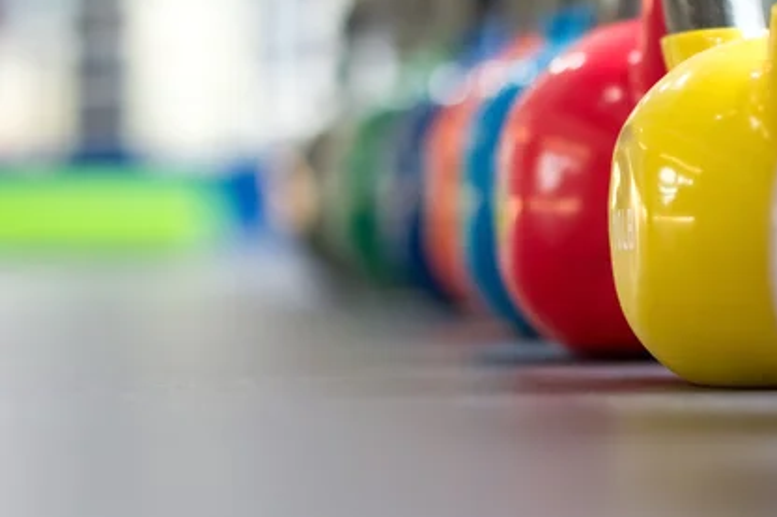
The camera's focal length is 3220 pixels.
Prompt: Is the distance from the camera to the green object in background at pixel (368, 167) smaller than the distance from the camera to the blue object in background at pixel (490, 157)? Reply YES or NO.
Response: NO

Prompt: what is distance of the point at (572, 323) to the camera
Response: 1.72 m

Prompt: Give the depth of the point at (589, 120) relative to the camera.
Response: 1.69 m

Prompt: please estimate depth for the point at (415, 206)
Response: 2.44 m

